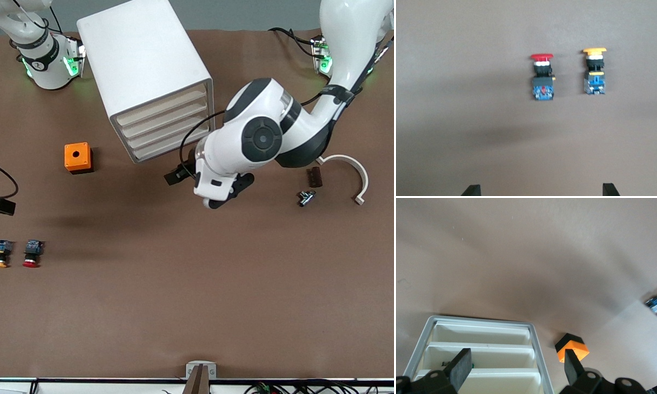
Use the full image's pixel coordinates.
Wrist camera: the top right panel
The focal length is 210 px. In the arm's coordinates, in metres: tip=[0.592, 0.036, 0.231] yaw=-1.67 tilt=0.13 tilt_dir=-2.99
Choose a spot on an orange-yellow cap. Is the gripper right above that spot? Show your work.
Orange-yellow cap: pixel (595, 71)
Where the gripper would land: (544, 114)
Gap right in the image ≈ 0.088 m
Gap up in the image ≈ 0.080 m
Image right, in the arm's axes = (cos(yaw), sin(yaw)) = (cos(-1.67), sin(-1.67)) = (-0.099, -0.995)
Image up, in the arm's axes = (-sin(yaw), cos(yaw)) = (0.995, -0.099)
Move = gap right × image right + gap up × image up = 0.088 × (-0.099, -0.995) + 0.080 × (0.995, -0.099) = (0.071, -0.095) m
Target = tip + move = (0.592, 0.036) + (0.071, -0.095) = (0.663, -0.059) m
Length of the move = √(0.071² + (-0.095)²) = 0.119 m
Lined up (within 0.02 m)? 0.119 ≥ 0.02, so no
